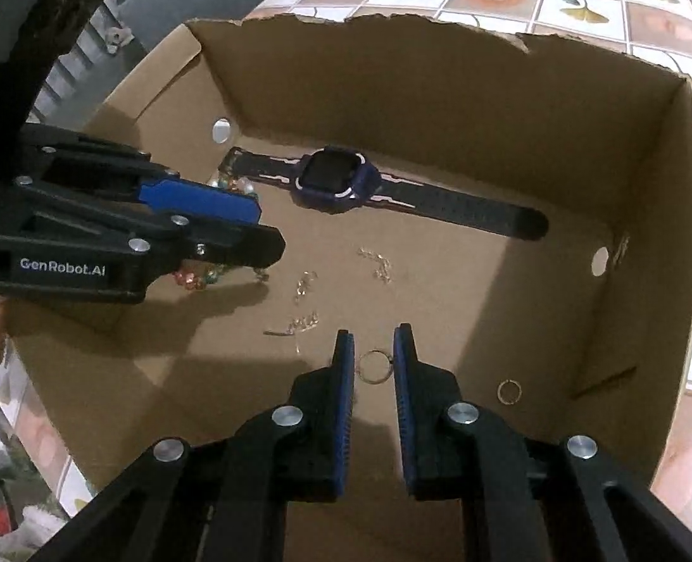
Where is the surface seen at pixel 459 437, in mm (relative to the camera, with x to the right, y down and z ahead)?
(23, 33, 75)

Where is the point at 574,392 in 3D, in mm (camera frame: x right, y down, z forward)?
(108, 56, 158)

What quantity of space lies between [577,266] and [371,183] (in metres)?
0.132

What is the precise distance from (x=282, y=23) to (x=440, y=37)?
0.298 ft

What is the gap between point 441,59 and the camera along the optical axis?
152 millimetres

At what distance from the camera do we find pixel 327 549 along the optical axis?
140mm

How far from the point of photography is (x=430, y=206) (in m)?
0.221

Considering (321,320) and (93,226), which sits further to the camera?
(321,320)

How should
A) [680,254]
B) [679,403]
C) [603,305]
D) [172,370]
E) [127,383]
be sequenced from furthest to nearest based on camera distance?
[172,370] → [127,383] → [603,305] → [680,254] → [679,403]

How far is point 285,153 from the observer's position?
0.897 ft

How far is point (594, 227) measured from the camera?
0.187 meters

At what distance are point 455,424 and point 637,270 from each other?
4.21 inches

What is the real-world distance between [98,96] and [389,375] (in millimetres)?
2163

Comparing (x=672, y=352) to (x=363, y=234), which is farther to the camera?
(x=363, y=234)

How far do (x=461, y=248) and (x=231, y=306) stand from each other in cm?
14.4

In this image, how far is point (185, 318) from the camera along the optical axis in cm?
24.5

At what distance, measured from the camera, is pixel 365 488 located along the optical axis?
0.177 m

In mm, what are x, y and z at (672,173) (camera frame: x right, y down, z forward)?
(115, -35, 98)

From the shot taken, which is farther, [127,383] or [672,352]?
[127,383]

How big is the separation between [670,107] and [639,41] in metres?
0.243

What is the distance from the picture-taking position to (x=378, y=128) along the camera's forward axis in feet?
0.729

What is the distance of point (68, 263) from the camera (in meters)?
0.084

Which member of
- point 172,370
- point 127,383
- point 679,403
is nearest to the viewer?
point 679,403
